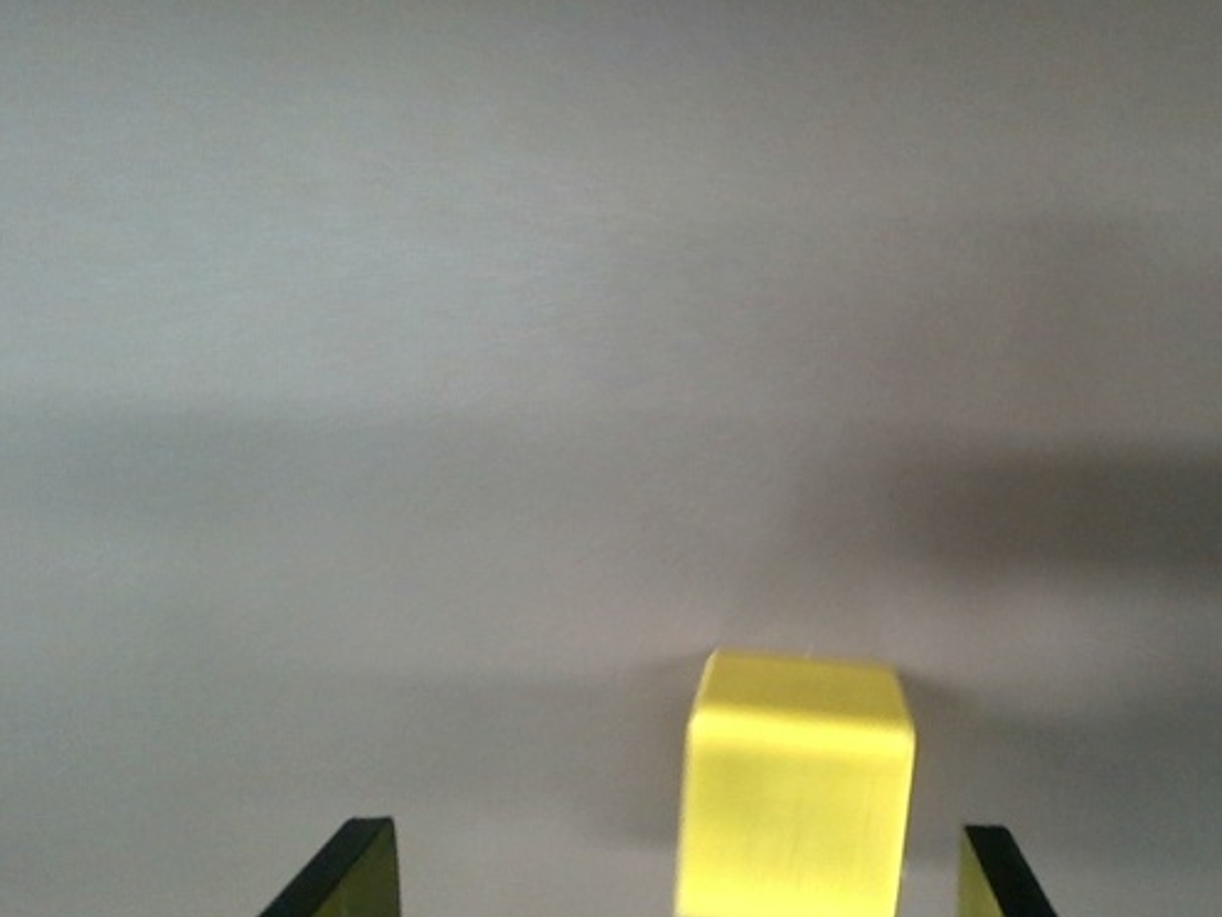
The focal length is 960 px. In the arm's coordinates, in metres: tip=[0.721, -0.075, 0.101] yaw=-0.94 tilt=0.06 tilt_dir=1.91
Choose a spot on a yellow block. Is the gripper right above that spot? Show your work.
Yellow block: at (801, 745)
Spot straight below the gripper: (710, 757)
Gap right in the image ≈ 0.019 m
Gap up in the image ≈ 0.002 m
Image right, in the arm's axes = (cos(yaw), sin(yaw)) = (cos(-0.94), sin(-0.94)) = (0.590, -0.808)
Image up, in the arm's axes = (-sin(yaw), cos(yaw)) = (0.808, 0.590)
Move = gap right × image right + gap up × image up = 0.019 × (0.590, -0.808) + 0.002 × (0.808, 0.590) = (0.013, -0.014) m
Goal = tip + move = (0.721, -0.075) + (0.013, -0.014) = (0.734, -0.089) m
Distance to move = √(0.013² + (-0.014)²) = 0.019 m
Lined up (within 0.02 m)? 0.019 < 0.02, so yes
